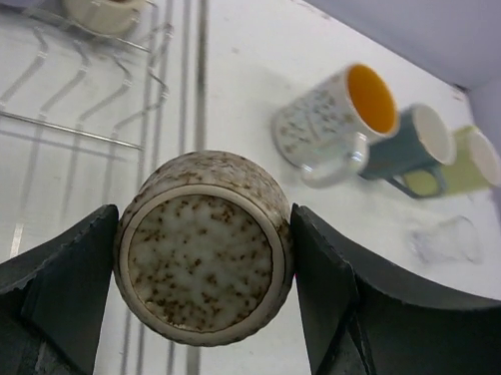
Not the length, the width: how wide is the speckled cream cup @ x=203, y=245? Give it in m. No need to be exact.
I'd put it at 0.06 m.
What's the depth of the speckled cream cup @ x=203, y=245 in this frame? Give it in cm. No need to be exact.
It's 13 cm away.
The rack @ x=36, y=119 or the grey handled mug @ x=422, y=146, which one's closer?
The rack.
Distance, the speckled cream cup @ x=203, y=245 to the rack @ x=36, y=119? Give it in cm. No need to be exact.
Around 26 cm.
